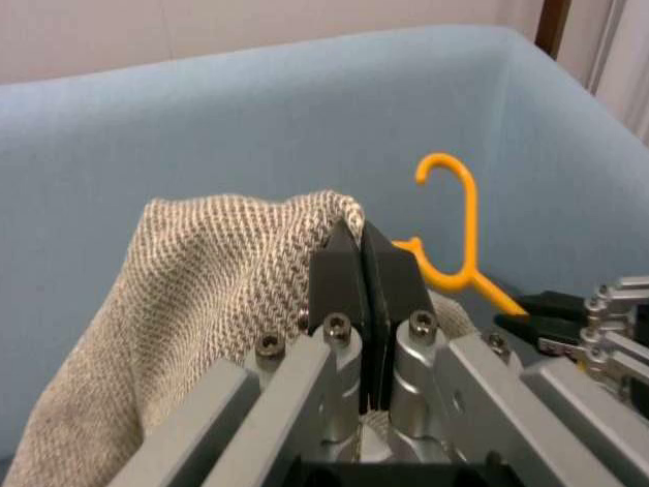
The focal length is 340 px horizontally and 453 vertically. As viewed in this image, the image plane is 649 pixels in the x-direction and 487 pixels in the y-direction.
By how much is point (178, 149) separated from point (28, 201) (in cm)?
18.7

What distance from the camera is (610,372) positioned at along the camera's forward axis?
234 mm

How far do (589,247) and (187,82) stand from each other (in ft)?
2.19

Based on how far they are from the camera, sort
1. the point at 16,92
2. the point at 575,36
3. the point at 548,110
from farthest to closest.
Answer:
the point at 575,36 > the point at 548,110 > the point at 16,92

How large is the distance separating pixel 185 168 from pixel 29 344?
286 mm

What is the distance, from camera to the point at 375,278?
11.1 centimetres

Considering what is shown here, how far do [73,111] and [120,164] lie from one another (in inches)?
2.84

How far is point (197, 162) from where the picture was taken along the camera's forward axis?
1.597 ft

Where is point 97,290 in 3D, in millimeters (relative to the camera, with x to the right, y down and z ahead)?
(-328, 50, 481)

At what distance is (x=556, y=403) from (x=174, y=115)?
0.50 metres

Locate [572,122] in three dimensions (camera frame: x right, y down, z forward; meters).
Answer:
(0.414, -0.152, 0.561)

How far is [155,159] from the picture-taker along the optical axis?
1.526 feet

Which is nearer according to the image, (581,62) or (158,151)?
(158,151)

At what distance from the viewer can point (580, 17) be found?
93.5cm

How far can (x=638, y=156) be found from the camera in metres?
0.50

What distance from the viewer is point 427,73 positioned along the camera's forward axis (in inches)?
23.28

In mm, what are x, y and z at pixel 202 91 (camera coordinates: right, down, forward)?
(-175, -163, 479)

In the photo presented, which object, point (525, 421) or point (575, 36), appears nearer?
point (525, 421)

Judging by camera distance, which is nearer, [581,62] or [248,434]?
[248,434]

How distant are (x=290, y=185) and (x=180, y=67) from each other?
0.684 feet

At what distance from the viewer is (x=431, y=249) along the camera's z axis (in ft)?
2.33

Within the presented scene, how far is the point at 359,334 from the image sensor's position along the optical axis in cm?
9.6

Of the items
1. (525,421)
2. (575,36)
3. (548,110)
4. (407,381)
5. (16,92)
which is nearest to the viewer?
(525,421)
